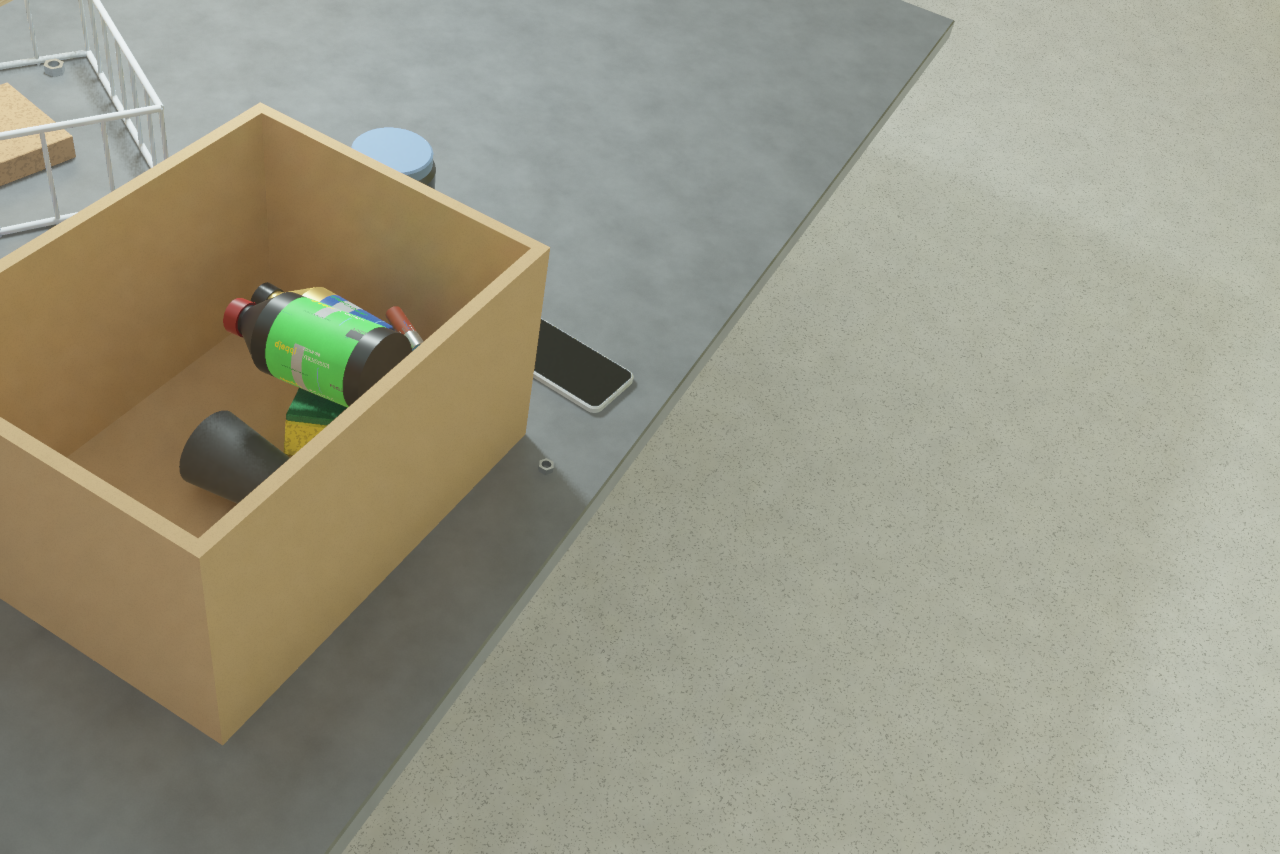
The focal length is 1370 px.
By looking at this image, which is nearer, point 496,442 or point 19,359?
point 19,359

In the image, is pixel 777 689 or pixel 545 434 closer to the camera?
pixel 545 434

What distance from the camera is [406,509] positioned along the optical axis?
110.0 cm

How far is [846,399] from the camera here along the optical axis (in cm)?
230.8

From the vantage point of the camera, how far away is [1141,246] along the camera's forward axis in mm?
2755

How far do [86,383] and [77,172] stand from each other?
1.276ft

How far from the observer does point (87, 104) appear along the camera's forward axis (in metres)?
1.510

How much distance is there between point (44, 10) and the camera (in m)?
1.624

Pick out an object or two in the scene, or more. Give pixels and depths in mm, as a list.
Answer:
- cup (228, 457): 1111 mm
- nut (54, 67): 1531 mm

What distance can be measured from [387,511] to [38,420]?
0.984 ft

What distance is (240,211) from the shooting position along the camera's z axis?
1.216 metres

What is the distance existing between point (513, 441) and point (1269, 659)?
1369mm

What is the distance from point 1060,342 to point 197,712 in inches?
74.63

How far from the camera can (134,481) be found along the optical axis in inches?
45.46

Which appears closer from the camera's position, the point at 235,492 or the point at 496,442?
the point at 235,492

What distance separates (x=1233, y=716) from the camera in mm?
1966

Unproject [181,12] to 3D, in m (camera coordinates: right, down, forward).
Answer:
(-0.557, -0.503, 1.665)

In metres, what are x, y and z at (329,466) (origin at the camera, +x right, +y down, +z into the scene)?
(-0.214, 0.027, 0.945)
